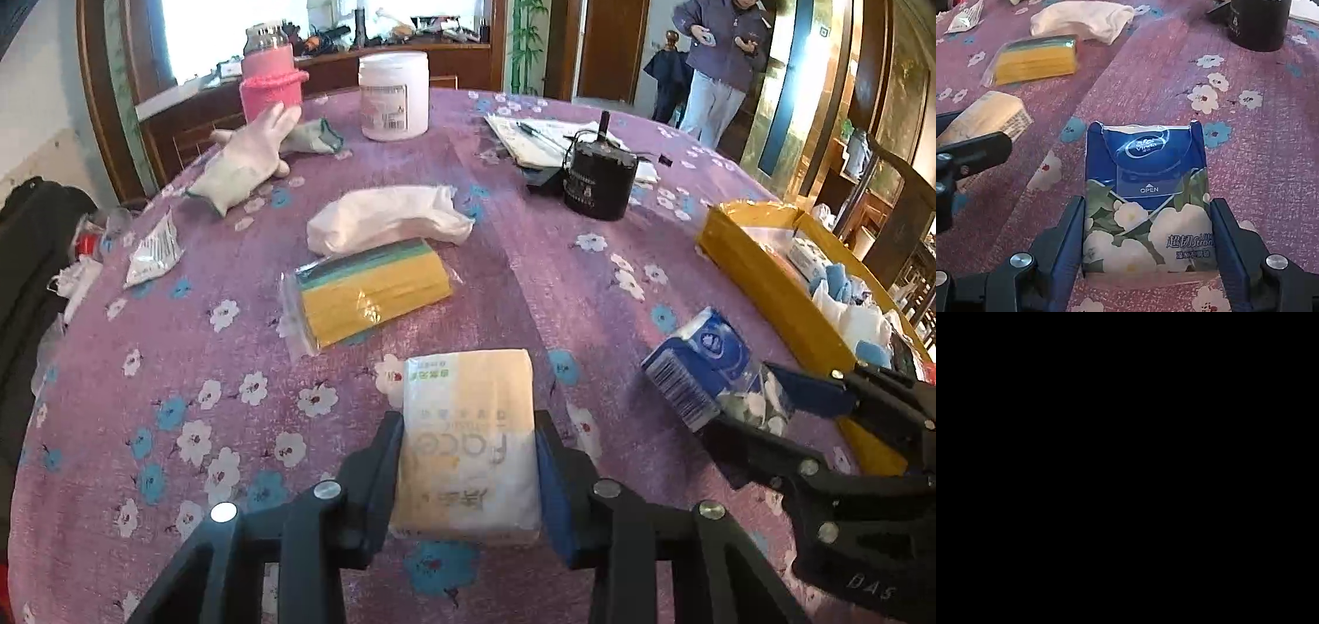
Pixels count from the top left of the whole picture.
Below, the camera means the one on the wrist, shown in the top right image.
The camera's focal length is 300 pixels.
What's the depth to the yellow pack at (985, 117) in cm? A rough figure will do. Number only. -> 16
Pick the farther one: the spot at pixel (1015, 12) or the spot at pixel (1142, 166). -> spot at pixel (1015, 12)
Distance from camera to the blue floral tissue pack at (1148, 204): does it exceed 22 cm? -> no
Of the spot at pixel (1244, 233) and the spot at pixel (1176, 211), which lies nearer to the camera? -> spot at pixel (1244, 233)
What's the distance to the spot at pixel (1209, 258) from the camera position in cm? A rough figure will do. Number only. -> 10
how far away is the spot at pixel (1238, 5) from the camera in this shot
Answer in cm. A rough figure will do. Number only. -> 22
